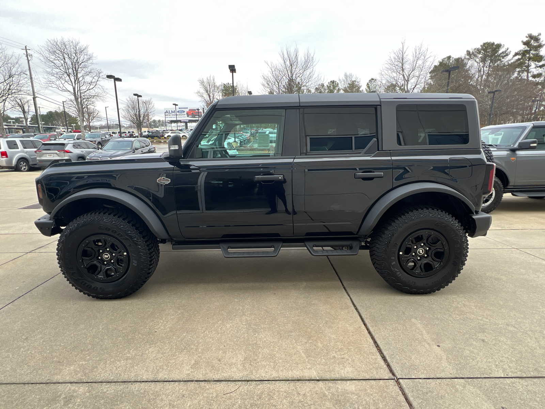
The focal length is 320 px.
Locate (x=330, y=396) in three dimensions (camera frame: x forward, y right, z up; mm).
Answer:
(1910, 347, -1146)

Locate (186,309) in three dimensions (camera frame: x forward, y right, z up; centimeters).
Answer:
(293, -79, -97)

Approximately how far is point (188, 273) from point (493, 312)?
10.2 feet

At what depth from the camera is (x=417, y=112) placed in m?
3.01

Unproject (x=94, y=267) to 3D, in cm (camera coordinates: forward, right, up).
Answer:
(314, -175, -61)

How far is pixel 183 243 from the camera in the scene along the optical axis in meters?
3.27

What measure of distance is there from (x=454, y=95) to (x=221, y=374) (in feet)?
10.3

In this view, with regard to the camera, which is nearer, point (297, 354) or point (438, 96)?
point (297, 354)

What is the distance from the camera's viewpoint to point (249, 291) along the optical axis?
329cm

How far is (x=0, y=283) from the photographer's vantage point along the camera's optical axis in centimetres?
354

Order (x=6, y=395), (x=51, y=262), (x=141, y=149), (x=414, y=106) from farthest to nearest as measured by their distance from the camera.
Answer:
(x=141, y=149), (x=51, y=262), (x=414, y=106), (x=6, y=395)

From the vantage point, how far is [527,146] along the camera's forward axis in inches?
237

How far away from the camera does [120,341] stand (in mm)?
2475

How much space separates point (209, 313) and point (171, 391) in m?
0.92

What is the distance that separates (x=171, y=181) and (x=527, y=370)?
306 centimetres

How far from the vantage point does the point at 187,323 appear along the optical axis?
271cm

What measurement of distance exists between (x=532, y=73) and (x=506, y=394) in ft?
190

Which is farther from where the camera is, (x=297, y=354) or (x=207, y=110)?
(x=207, y=110)

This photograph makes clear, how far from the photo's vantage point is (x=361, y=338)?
2.46m

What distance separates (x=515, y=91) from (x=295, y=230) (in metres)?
41.3

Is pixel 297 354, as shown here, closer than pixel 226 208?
Yes

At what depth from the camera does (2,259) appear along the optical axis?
4.28m

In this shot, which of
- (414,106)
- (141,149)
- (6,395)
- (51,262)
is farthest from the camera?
(141,149)
